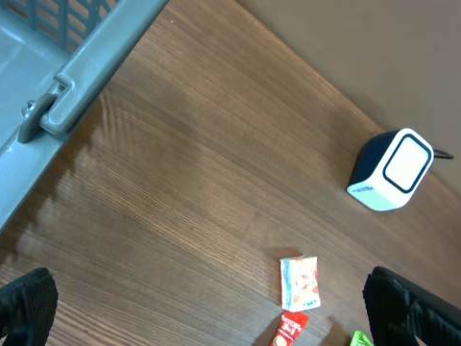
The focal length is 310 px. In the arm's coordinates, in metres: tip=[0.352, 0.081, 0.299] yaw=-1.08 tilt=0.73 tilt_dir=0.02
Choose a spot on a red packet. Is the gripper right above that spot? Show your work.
Red packet: pixel (293, 323)
Where the gripper would land: (113, 242)
Error right in the picture ≈ 0.254 m
Error up in the picture ≈ -0.115 m
Picture right, in the arm's axes = (cos(yaw), sin(yaw)) = (cos(-1.08), sin(-1.08)) = (0.471, -0.882)
Picture up, in the arm's axes = (-sin(yaw), cos(yaw)) = (0.882, 0.471)
Move = error right × picture right + error up × picture up = 0.254 × (0.471, -0.882) + (-0.115) × (0.882, 0.471) = (0.018, -0.278) m
New position = tip + move = (0.352, 0.081) + (0.018, -0.278) = (0.370, -0.197) m
Length of the move = √(0.018² + (-0.278)²) = 0.279 m
Lined up (within 0.02 m)? 0.279 ≥ 0.02, so no
